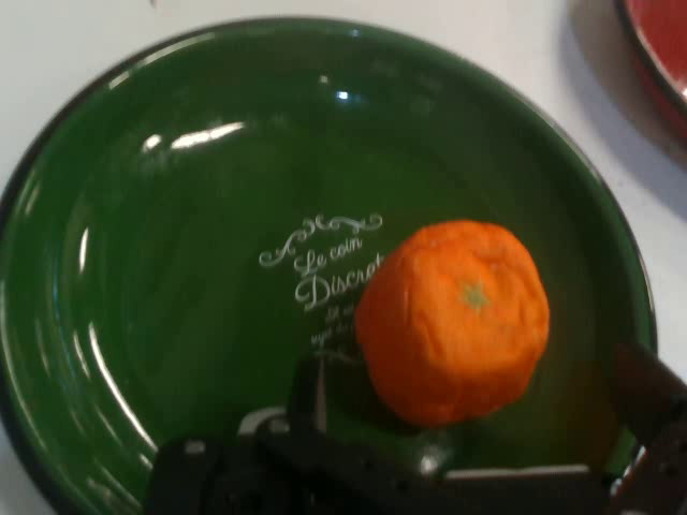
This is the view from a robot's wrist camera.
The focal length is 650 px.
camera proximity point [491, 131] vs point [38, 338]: point [38, 338]
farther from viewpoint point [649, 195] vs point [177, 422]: point [649, 195]
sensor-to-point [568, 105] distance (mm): 314
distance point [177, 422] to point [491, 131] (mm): 164
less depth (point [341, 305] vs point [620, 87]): point [341, 305]
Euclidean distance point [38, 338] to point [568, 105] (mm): 251
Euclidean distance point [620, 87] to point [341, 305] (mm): 197
